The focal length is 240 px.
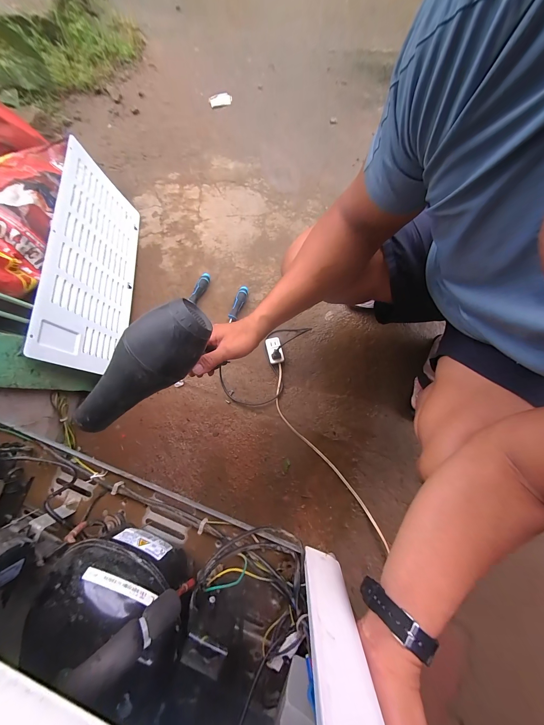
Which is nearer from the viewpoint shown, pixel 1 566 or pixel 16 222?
pixel 1 566

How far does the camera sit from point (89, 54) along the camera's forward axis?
100.0 centimetres

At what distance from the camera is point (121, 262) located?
0.784 metres

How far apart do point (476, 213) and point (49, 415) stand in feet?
2.982

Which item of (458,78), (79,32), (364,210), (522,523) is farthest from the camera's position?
(79,32)

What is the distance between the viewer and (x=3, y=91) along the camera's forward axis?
0.939 m

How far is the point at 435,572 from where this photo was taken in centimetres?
25.2

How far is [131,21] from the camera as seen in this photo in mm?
1043

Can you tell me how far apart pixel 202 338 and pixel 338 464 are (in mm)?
560

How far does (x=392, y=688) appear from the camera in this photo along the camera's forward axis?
0.212 metres

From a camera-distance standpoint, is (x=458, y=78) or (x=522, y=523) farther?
(x=522, y=523)

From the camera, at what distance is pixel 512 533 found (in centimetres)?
24.6

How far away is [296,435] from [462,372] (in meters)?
0.422

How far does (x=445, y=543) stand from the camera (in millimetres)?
259

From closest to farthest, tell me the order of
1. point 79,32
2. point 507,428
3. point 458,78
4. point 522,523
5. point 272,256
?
1. point 458,78
2. point 522,523
3. point 507,428
4. point 272,256
5. point 79,32

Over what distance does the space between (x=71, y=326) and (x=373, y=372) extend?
819 millimetres

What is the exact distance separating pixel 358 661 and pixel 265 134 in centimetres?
143.0

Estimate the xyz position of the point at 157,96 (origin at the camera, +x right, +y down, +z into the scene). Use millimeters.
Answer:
(-448, -1036, 947)

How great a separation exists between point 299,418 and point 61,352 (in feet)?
1.994

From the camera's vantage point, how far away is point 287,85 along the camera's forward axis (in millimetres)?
996

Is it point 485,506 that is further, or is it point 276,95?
point 276,95

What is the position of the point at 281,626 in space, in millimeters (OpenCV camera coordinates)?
(13, 373, 344)

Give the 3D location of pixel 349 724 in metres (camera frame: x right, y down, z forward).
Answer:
(0.054, 0.255, 0.171)
